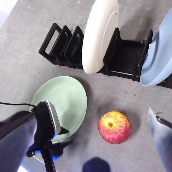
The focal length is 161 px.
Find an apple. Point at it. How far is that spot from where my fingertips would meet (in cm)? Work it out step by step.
Where the fingertips would meet: at (93, 116), depth ≈ 13.4 cm
Apple: at (115, 127), depth ≈ 34.6 cm
Ahead = object depth - fingertip depth = 34.6 - 13.4 = 21.2 cm
Right of the fingertips ≈ 4.6 cm
Down from the fingertips ≈ 6.4 cm
Straight-line distance = sqrt(ahead^2 + right^2 + down^2) = sqrt(21.2^2 + 4.6^2 + 6.4^2) = 22.6 cm
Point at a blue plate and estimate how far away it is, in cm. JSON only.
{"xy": [171, 39], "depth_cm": 36.5}
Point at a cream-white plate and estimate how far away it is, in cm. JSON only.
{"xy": [100, 34], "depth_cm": 32.5}
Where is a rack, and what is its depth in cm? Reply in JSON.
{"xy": [127, 57], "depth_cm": 46.7}
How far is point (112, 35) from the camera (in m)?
0.428
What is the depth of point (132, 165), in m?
0.364
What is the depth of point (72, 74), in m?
0.536
